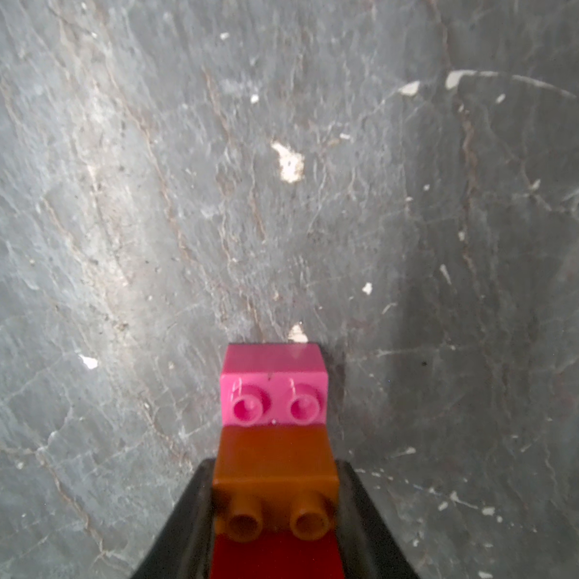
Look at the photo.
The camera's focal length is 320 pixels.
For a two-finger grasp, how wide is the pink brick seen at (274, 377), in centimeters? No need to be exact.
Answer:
3 cm
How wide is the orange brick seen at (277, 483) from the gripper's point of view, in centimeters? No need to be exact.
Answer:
3 cm
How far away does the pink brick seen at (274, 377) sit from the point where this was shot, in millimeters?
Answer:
94 mm
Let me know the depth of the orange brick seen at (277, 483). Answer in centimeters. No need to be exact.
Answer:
8 cm
